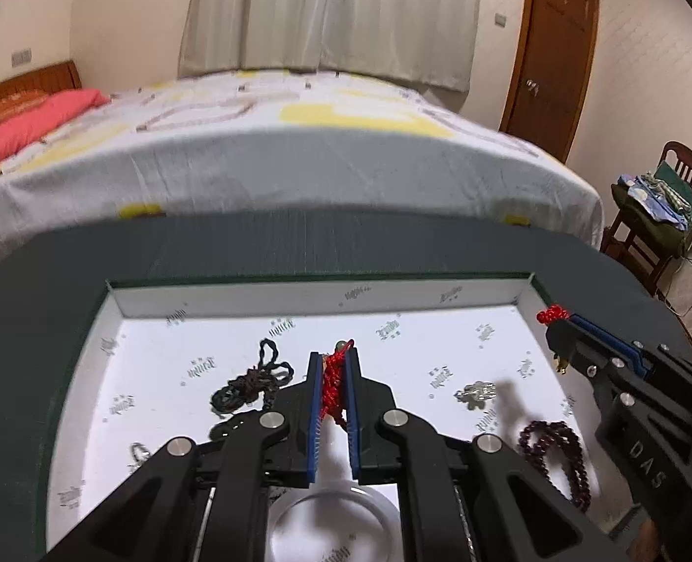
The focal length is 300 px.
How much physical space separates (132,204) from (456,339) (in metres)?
0.416

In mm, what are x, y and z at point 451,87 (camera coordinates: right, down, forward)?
(642, -1156, 1459)

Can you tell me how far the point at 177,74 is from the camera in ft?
4.006

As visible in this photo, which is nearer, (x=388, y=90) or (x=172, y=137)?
(x=172, y=137)

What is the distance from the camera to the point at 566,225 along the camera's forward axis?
1.489 feet

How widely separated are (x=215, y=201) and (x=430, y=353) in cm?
31.0

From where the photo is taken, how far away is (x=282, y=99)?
535mm

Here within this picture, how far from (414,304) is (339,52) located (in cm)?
162.9

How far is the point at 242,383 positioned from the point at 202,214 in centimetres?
27.0

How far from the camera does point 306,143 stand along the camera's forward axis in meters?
0.342

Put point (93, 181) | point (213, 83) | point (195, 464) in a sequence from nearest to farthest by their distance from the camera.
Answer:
point (195, 464), point (93, 181), point (213, 83)

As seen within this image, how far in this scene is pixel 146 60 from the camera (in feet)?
3.606

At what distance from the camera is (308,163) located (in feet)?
1.151

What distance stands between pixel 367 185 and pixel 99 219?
1.262 feet

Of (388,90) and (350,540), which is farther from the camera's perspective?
(388,90)

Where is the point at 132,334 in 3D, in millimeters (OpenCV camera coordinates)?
(-149, 37, 170)

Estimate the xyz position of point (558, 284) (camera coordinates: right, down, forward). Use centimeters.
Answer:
(25.0, 0.3, 29.1)

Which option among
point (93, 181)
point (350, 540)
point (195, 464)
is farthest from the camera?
point (93, 181)

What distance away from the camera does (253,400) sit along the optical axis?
152 millimetres

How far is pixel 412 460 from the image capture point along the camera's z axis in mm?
60

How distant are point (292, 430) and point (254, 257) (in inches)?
8.81

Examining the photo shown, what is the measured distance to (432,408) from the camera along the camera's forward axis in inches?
6.35
